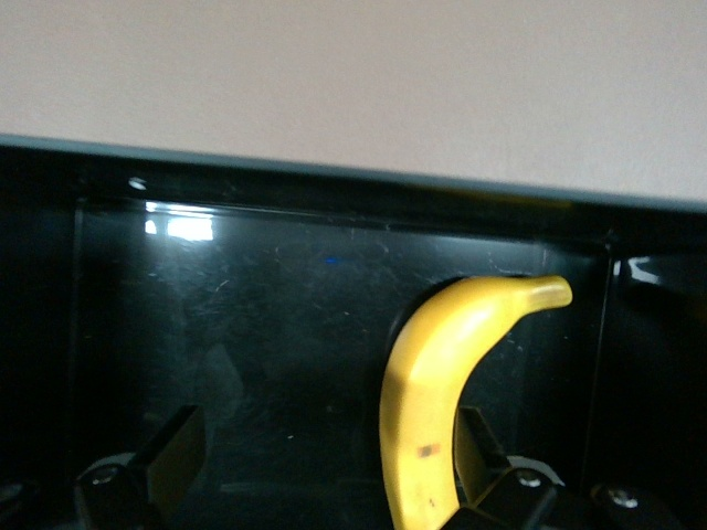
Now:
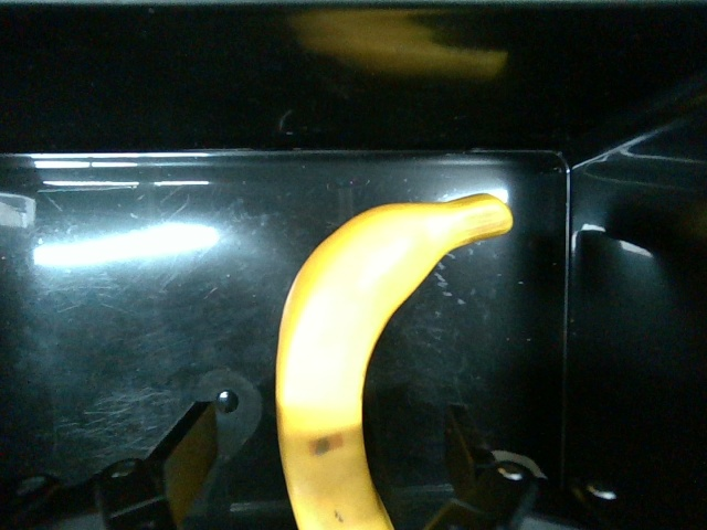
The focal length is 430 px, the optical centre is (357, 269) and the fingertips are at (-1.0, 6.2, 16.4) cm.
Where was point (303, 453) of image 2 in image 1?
[411, 455]
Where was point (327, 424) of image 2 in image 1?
[430, 436]
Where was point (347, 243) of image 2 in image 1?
[455, 306]
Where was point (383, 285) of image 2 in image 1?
[478, 339]
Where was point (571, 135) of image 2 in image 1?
[619, 239]
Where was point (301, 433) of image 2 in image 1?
[411, 441]
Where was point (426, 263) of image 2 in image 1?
[509, 324]
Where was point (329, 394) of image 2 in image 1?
[434, 415]
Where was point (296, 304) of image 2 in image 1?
[412, 347]
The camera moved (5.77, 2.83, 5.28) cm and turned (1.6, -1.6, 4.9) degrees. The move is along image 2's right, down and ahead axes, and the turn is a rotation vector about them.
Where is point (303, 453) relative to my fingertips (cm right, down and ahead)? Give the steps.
In image 1: (411, 455)
Lens distortion: small
Without the rotation = (411, 455) rotated by (-1.6, 1.6, -4.9) degrees = (440, 464)
Parallax in x = 440 - 303 = 137 px
Pixels from centre = 440 - 357 = 83 px
Depth = (focal length × move right - pixels from centre × move ahead) / parallax = (430 × 5.77 - 83 × 5.28) / 137 = (2481.1 - 438.24) / 137 = 2042.86 / 137 = 14.9 cm
Right of the camera = (x - centre x) × depth / focal length = (303 - 357) × 14.9 / 430 = -1.9 cm
Down from the camera = (y - centre y) × depth / focal length = (453 - 269) × 14.9 / 430 = 6.4 cm
From the fingertips = (right, down, depth) - fingertips = (-1.9, 6.4, 14.9) - (-1.0, 6.2, 16.4) = (-0.9, 0.2, -1.5) cm
Would the fingertips close on that exact spot? yes
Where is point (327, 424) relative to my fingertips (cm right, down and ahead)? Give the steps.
In image 1: (430, 436)
Lens distortion: small
Without the rotation = (430, 436) rotated by (-1.6, 1.6, -4.9) degrees = (458, 443)
Parallax in x = 458 - 327 = 131 px
Pixels from centre = 458 - 357 = 101 px
Depth = (focal length × move right - pixels from centre × move ahead) / parallax = (430 × 5.77 - 101 × 5.28) / 131 = (2481.1 - 533.28) / 131 = 1947.82 / 131 = 14.9 cm
Right of the camera = (x - centre x) × depth / focal length = (327 - 357) × 14.9 / 430 = -1.0 cm
Down from the camera = (y - centre y) × depth / focal length = (424 - 269) × 14.9 / 430 = 5.4 cm
From the fingertips = (right, down, depth) - fingertips = (-1.0, 5.4, 14.9) - (-1.0, 6.2, 16.4) = (0.0, -0.8, -1.5) cm
Would the fingertips close on that exact spot? yes
